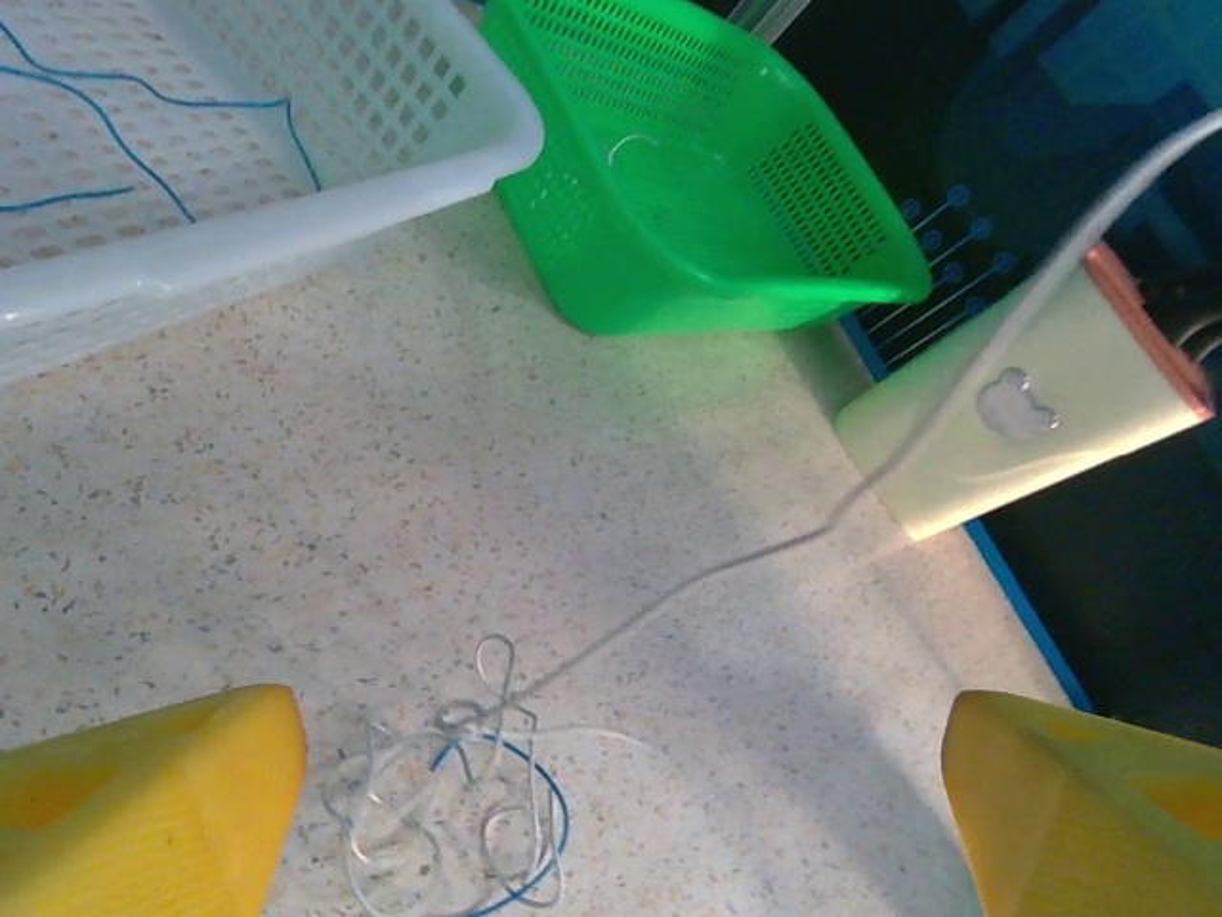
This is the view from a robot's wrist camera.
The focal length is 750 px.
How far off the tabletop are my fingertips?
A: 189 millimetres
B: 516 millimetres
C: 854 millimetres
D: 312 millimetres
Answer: A
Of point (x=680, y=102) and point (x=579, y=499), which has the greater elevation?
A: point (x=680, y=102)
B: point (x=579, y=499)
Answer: A
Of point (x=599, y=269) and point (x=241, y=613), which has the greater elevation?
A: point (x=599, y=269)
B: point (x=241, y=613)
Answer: A
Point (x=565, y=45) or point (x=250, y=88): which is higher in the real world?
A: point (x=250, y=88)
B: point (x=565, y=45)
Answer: B
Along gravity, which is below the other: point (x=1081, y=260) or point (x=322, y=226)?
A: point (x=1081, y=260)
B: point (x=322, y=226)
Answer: B
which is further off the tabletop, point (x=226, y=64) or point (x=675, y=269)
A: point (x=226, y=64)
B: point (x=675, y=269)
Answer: B
